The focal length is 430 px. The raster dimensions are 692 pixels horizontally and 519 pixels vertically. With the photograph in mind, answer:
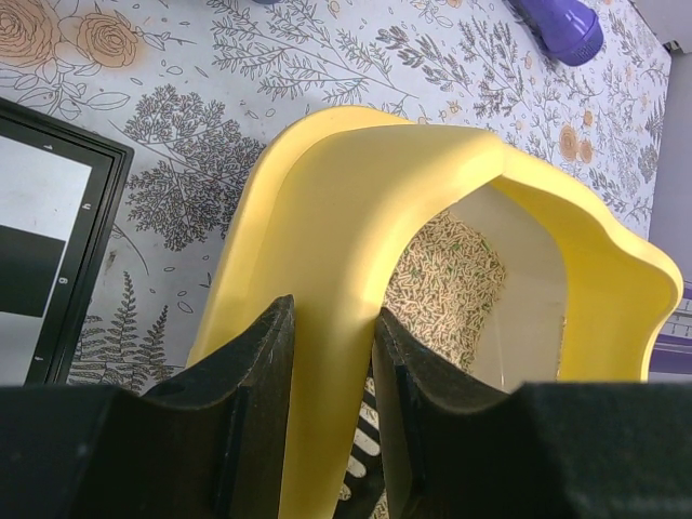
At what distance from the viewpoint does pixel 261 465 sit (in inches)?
3.19

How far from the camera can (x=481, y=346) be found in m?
0.355

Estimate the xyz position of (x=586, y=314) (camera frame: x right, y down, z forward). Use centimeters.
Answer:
(18.1, 3.7, 30.5)

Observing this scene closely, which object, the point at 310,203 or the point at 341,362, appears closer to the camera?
the point at 341,362

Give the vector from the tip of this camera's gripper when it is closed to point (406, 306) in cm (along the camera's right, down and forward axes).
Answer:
(5.1, 1.3, 15.9)

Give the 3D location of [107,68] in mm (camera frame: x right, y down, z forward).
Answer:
(-118, -100, 215)

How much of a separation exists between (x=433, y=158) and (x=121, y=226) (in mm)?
167

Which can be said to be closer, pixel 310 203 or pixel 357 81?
pixel 310 203

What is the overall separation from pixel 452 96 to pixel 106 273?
30.0 centimetres

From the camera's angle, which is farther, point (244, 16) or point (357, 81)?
point (357, 81)

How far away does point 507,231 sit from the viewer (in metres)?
0.330

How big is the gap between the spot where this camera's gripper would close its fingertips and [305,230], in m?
0.031

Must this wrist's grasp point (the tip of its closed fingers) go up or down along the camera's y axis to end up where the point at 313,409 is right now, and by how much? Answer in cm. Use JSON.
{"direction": "down", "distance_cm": 2.7}

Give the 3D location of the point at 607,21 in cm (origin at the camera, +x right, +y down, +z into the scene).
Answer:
(33.1, -29.8, 51.4)

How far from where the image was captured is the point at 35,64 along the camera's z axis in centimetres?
19.8

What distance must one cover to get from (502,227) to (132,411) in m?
0.328

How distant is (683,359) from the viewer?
0.394 meters

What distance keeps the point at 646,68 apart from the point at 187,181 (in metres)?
0.655

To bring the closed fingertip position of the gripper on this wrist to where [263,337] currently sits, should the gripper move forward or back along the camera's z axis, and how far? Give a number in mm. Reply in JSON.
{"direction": "back", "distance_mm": 44}

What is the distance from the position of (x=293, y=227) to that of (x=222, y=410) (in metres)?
0.107

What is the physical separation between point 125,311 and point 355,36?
0.239m

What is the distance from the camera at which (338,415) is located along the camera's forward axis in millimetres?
127

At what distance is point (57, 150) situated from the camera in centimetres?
18.7

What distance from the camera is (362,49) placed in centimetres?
30.6

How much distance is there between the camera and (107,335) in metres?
0.219

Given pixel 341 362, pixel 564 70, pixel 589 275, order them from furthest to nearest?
pixel 564 70 → pixel 589 275 → pixel 341 362

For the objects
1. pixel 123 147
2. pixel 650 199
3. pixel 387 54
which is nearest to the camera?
pixel 123 147
